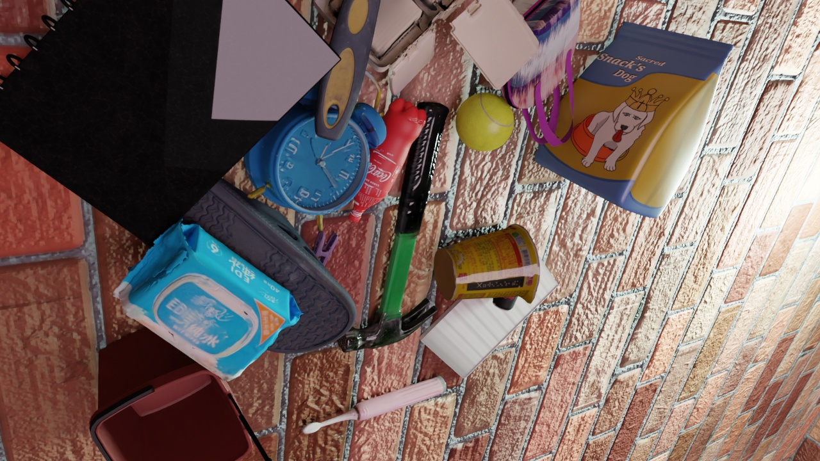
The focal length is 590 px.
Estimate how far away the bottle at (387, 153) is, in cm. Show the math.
Edge pixels: (412, 104), (351, 221)
Physical size across the view ≈ 14.2 cm
Apparent size = sqrt((412 - 351)^2 + (221 - 104)^2) = 132 px
Depth = focal length * physical size / apparent size = 590 * 14.2 / 132 = 63.5 cm
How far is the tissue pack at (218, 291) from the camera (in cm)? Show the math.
Edge pixels: (145, 253), (271, 345)
Physical size across the view ≈ 13.8 cm
Apparent size = sqrt((271 - 145)^2 + (345 - 253)^2) = 156 px
Depth = focal length * physical size / apparent size = 590 * 13.8 / 156 = 52.2 cm
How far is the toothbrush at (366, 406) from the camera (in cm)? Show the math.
Edge pixels: (302, 430), (445, 384)
Physical size across the view ≈ 21.4 cm
Apparent size = sqrt((445 - 302)^2 + (430 - 384)^2) = 150 px
Depth = focal length * physical size / apparent size = 590 * 21.4 / 150 = 84.2 cm
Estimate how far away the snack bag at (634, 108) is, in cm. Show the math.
Edge pixels: (681, 33), (597, 195)
Physical size across the view ≈ 22.1 cm
Apparent size = sqrt((681 - 597)^2 + (195 - 33)^2) = 182 px
Depth = focal length * physical size / apparent size = 590 * 22.1 / 182 = 71.6 cm
